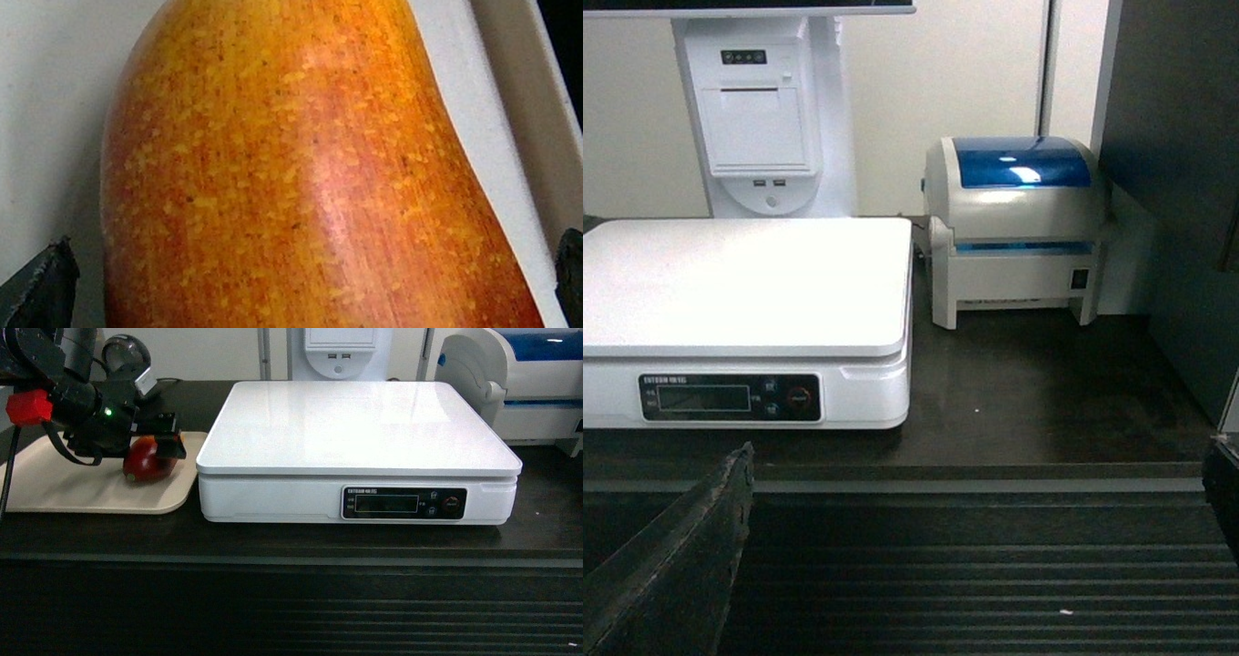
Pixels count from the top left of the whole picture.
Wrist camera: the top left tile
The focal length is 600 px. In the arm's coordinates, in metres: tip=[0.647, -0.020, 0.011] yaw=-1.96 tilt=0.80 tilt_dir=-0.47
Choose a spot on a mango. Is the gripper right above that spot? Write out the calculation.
Mango: pixel (320, 229)
Where the gripper would land: (313, 256)
Gap right in the picture ~ -0.003 m
Gap up in the picture ~ 0.002 m
Picture right, in the arm's axes = (cos(yaw), sin(yaw)) = (cos(-1.96), sin(-1.96)) = (-0.379, -0.925)
Picture up, in the arm's axes = (-sin(yaw), cos(yaw)) = (0.925, -0.379)
Move = gap right * picture right + gap up * picture up = -0.003 * (-0.379, -0.925) + 0.002 * (0.925, -0.379) = (0.003, 0.002) m
Target = tip + move = (0.647, -0.020) + (0.003, 0.002) = (0.650, -0.018) m
Length of the move = sqrt(0.003**2 + 0.002**2) = 0.004 m
Lined up (within 0.02 m)? 0.004 < 0.02, so yes
